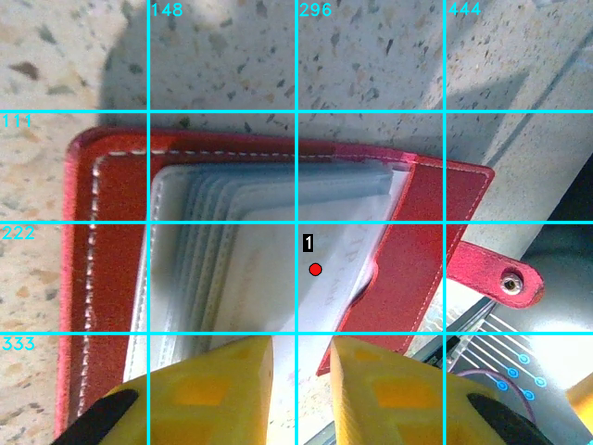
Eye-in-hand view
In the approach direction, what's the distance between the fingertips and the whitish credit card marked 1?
1.1 centimetres
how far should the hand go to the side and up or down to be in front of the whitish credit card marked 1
0.3 centimetres right, 1.9 centimetres up
